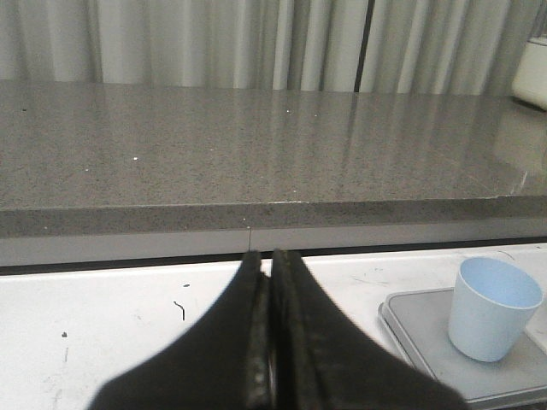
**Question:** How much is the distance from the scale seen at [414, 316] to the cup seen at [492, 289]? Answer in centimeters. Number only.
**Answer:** 8.7

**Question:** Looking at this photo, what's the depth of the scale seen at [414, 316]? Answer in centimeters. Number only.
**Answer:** 46.9

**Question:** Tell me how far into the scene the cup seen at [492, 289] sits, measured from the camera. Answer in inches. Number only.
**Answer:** 16.8

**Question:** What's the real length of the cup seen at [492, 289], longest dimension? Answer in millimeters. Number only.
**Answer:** 100

